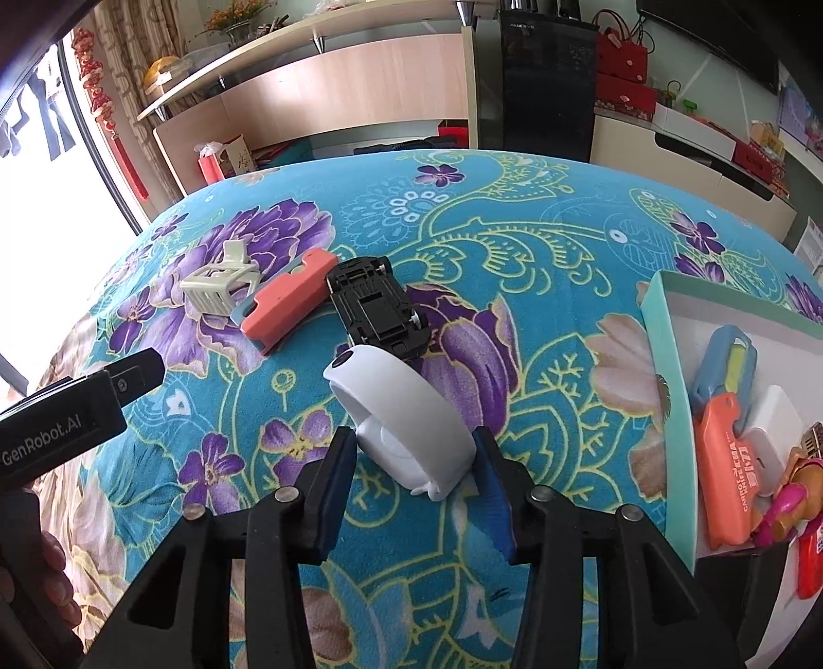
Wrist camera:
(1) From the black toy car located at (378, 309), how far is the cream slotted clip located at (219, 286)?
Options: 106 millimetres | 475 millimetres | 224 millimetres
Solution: 106 millimetres
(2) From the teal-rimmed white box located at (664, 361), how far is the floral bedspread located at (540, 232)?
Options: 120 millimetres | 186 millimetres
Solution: 120 millimetres
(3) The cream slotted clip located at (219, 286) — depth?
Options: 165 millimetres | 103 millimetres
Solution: 165 millimetres
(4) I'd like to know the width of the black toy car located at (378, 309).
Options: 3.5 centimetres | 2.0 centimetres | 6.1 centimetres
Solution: 3.5 centimetres
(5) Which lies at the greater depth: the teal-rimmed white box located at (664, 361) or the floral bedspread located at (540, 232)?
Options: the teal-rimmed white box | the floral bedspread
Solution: the floral bedspread
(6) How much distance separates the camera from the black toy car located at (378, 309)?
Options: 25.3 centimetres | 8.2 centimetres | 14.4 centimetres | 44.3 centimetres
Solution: 14.4 centimetres
